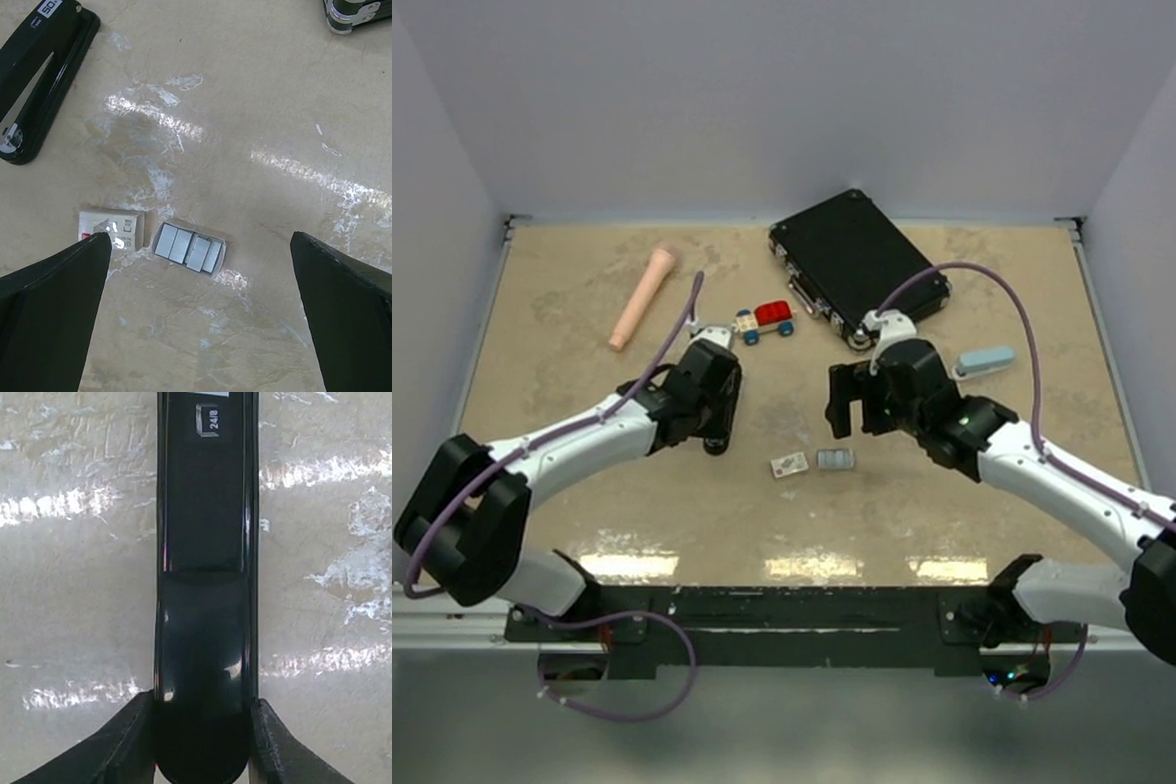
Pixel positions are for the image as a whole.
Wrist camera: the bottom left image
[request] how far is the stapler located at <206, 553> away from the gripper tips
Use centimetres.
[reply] 4.8
